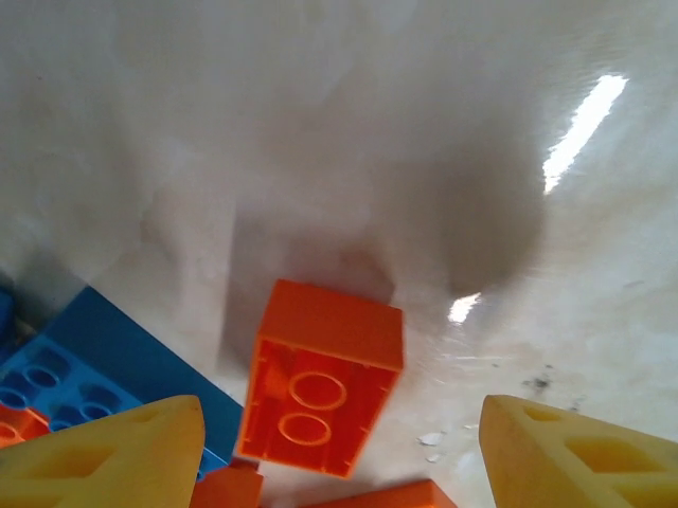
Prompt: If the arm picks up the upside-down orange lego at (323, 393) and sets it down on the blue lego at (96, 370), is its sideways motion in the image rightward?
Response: no

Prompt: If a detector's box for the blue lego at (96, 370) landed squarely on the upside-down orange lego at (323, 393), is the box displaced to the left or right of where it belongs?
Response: right

